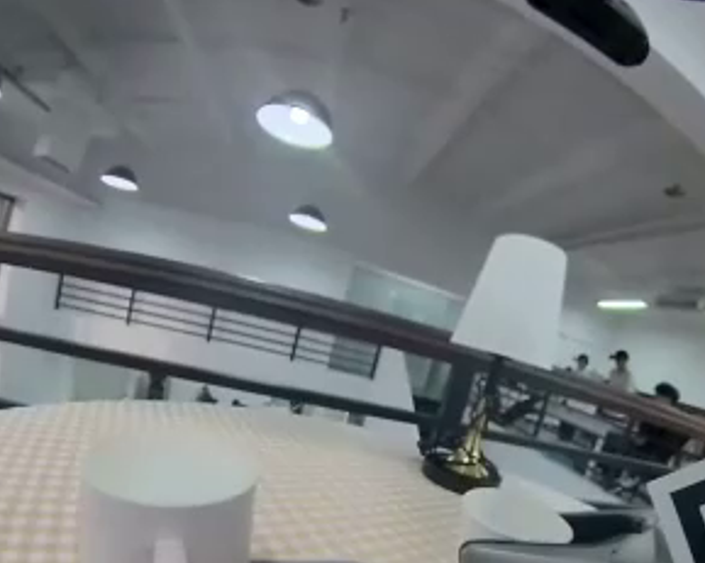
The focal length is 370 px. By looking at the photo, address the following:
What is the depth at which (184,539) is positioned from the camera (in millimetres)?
134

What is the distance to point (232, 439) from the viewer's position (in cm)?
48.9

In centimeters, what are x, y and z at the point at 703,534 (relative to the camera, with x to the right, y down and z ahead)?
(12.4, 8.1, 7.1)

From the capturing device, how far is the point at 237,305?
82.9 cm

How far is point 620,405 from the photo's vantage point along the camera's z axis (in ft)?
2.957

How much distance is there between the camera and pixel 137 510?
0.130m

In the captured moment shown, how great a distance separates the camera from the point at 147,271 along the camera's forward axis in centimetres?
80.9

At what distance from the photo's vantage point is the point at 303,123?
2460mm

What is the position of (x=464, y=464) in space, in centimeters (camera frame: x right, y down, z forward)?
(15.7, 25.6, 46.1)

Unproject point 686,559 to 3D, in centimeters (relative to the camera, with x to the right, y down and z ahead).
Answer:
(11.9, 9.1, 7.1)

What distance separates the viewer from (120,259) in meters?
0.816

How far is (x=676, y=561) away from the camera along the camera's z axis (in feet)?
0.240
